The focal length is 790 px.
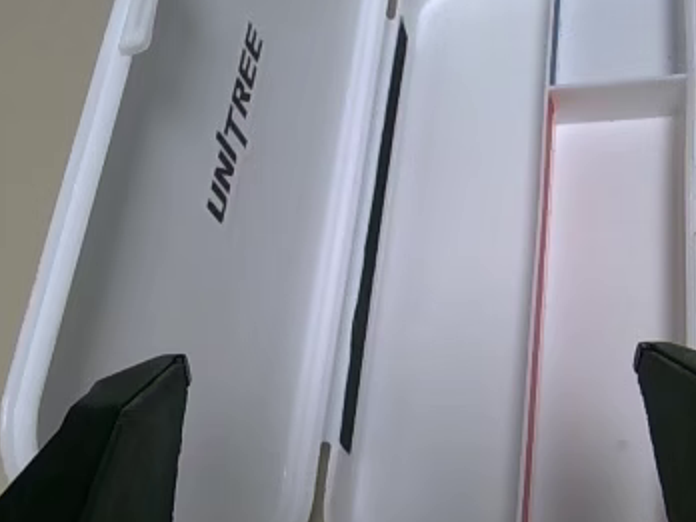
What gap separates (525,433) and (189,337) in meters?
0.08

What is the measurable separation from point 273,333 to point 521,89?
107mm

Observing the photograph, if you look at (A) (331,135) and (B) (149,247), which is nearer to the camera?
(B) (149,247)

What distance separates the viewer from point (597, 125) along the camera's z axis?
8.99 inches

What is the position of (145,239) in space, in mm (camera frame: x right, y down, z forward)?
(-41, -4, 161)

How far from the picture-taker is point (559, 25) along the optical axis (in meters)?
0.25

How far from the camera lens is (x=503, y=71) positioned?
0.24 meters

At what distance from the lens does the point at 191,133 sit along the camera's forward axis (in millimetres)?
179

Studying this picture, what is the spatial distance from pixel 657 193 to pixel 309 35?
0.340ft

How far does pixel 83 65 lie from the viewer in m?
0.31

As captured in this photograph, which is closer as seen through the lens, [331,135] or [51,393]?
[51,393]

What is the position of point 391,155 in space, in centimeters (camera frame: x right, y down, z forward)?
(1.3, -3.1, 24.1)

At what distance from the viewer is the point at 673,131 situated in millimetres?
220

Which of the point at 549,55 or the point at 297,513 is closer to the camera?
the point at 297,513

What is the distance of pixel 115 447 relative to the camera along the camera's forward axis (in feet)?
0.31

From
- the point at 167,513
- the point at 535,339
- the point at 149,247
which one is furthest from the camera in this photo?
the point at 535,339

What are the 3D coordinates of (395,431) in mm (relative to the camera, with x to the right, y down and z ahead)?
(12, 44, 201)

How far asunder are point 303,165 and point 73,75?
0.445 feet

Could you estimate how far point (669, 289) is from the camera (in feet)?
0.65

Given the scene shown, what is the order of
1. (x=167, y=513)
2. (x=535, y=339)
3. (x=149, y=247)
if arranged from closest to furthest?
(x=167, y=513), (x=149, y=247), (x=535, y=339)

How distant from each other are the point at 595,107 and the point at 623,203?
3.1 cm

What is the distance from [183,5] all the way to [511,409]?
0.399ft

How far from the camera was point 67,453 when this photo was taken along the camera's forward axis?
9.2 centimetres
